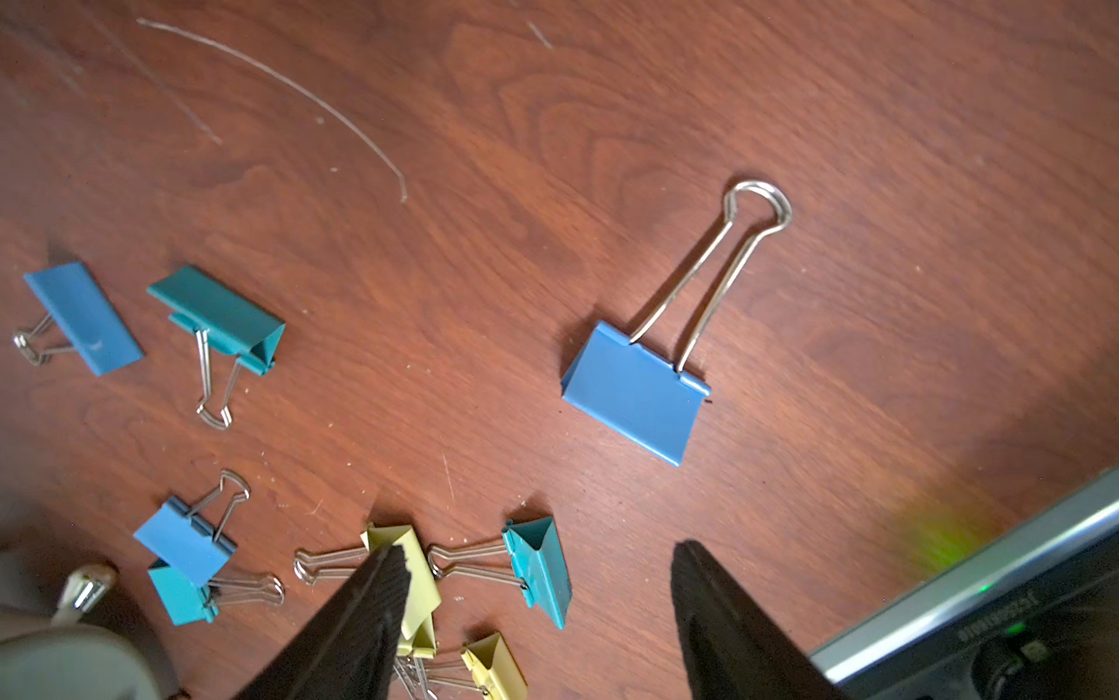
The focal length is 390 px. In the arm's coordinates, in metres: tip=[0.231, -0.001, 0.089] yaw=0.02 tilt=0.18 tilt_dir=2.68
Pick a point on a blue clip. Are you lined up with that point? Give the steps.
Blue clip: pixel (636, 394)
Going straight down, the gripper lands at: (576, 393)
Offset right in the picture ≈ 0.023 m
Offset up in the picture ≈ 0.012 m
Picture right, in the arm's axes = (cos(yaw), sin(yaw)) = (cos(0.02), sin(0.02)) = (1.000, 0.020)
Picture up, in the arm's axes = (-sin(yaw), cos(yaw)) = (-0.020, 1.000)
Move = offset right · picture right + offset up · picture up = 0.023 · (1.000, 0.020) + 0.012 · (-0.020, 1.000) = (0.023, 0.012) m
New position = tip + move = (0.231, -0.001) + (0.023, 0.012) = (0.254, 0.011) m
Length of the move = √(0.023² + 0.012²) = 0.026 m
Lined up (within 0.02 m)? 0.026 ≥ 0.02, so no
